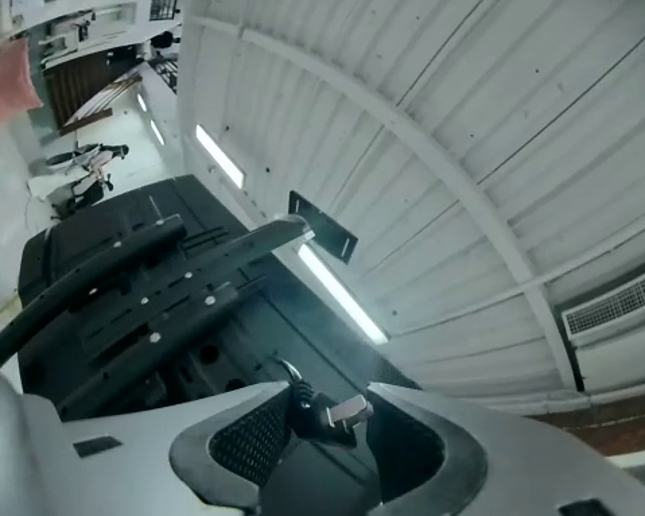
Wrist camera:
(1) If you stretched a string from the point at (x=450, y=381) straight to the point at (x=426, y=119), how long would it be (m)? Round it.
Solution: 2.6 meters
(2) Give an estimate of the distance between the point at (x=230, y=295) and the point at (x=252, y=167). Answer in m. Round it.
Solution: 2.7 meters
(3) Based on this photo, what's the distance between the point at (x=408, y=325) and the point at (x=440, y=361) (m)? Round it.
Solution: 0.6 meters
(4) quick q: the point at (x=440, y=361) under 3.5 meters from the cam? (yes/no)
Solution: yes
